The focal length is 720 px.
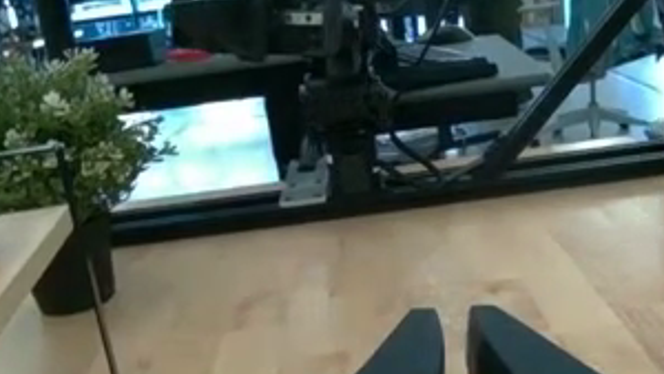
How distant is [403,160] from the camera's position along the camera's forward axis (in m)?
0.836

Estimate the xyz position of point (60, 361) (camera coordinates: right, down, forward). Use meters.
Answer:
(-0.202, 0.131, 0.546)

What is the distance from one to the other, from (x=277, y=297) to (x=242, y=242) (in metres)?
0.157

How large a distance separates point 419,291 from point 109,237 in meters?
0.277

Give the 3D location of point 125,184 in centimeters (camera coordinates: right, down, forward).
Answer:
(-16.8, -0.1, 59.8)

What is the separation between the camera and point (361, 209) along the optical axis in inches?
30.45

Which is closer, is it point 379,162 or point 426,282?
point 426,282

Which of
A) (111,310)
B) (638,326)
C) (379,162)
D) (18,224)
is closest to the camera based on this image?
(18,224)

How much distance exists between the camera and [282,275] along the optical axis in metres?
0.644

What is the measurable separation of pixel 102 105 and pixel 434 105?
0.601m

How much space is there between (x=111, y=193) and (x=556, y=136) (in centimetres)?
51.7

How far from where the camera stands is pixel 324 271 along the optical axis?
2.103 ft

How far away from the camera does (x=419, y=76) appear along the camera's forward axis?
42.40 inches

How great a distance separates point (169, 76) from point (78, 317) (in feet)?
1.851

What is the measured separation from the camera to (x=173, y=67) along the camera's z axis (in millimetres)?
1128

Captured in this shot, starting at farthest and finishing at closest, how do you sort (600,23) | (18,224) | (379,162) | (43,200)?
(379,162)
(600,23)
(43,200)
(18,224)

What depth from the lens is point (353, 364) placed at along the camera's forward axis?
1.578ft

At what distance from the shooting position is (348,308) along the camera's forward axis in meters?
0.560

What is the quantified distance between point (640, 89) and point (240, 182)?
50.0 cm

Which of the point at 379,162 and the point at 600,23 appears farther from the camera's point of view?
the point at 379,162

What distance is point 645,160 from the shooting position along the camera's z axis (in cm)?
75.8

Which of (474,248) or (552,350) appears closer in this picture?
(552,350)

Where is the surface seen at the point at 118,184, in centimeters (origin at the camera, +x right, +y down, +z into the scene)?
(-17.0, -0.1, 58.7)
